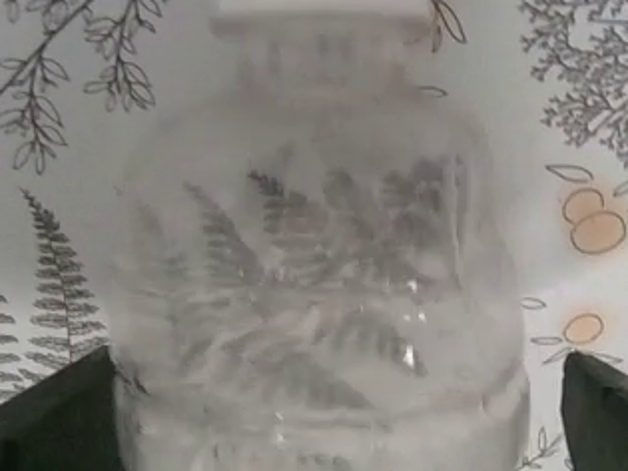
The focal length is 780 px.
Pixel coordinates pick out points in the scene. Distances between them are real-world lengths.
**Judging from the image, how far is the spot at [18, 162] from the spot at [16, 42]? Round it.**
2 cm

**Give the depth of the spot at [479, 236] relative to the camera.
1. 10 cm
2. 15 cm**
2

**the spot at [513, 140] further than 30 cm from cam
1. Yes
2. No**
2

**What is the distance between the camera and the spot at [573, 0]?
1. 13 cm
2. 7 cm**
1

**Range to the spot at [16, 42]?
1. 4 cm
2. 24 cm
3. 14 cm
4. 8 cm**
3

